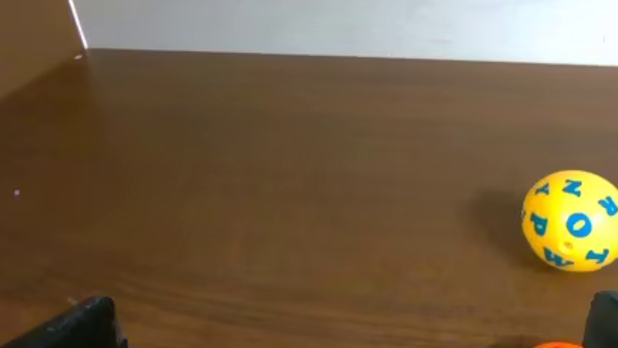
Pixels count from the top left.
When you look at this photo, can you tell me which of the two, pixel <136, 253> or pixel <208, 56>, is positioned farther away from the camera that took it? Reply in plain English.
That would be pixel <208, 56>.

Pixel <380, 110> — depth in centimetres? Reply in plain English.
About 50.8 centimetres from the camera.

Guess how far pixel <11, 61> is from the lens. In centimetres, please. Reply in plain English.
It's about 63.2 centimetres away.

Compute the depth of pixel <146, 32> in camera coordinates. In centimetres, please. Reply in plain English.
Its depth is about 70.0 centimetres.

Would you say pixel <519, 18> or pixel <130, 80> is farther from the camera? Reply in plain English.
Pixel <130, 80> is deeper.

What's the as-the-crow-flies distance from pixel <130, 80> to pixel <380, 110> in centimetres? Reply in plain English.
My estimate is 32.8 centimetres.

